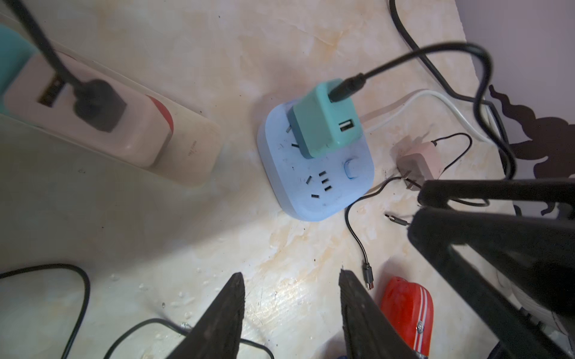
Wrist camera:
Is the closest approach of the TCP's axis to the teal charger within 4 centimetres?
no
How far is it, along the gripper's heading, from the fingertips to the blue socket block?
about 7.6 centimetres
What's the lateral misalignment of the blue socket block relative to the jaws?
right by 1.7 centimetres
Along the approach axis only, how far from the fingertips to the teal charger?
about 6.0 centimetres
